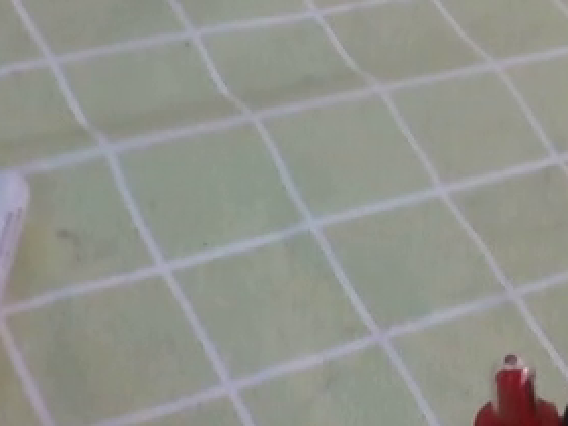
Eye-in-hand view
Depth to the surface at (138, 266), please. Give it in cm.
32.5 cm.

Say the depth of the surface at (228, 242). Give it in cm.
33.9 cm.

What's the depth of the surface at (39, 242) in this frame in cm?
32.1 cm.

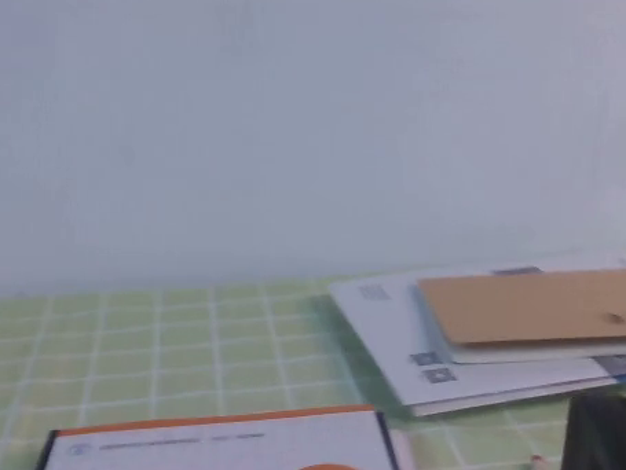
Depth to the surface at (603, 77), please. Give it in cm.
74.9 cm.

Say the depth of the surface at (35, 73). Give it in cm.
68.1 cm.

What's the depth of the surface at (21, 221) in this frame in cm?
73.3 cm.

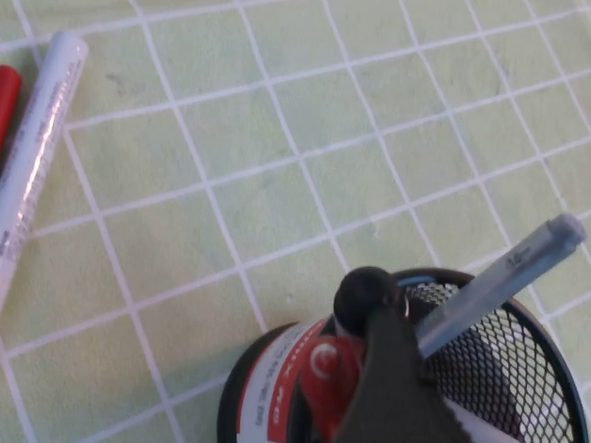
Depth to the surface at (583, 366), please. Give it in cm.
11.3 cm.

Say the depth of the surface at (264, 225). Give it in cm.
25.4 cm.

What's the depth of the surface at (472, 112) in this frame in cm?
31.6 cm.

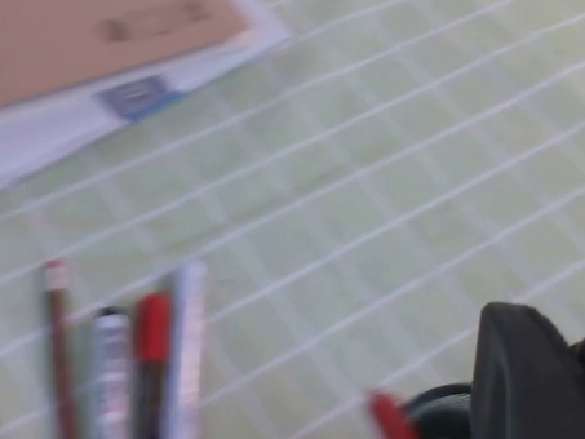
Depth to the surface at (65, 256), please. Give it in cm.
45.7 cm.

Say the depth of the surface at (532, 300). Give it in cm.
46.8 cm.

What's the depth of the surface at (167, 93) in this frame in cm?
50.4 cm.

